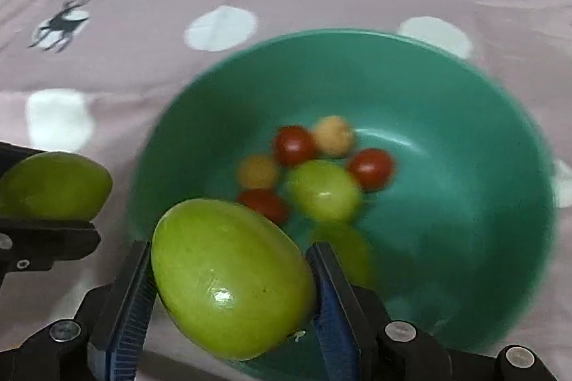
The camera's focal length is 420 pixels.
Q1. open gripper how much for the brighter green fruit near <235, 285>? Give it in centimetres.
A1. 3.5cm

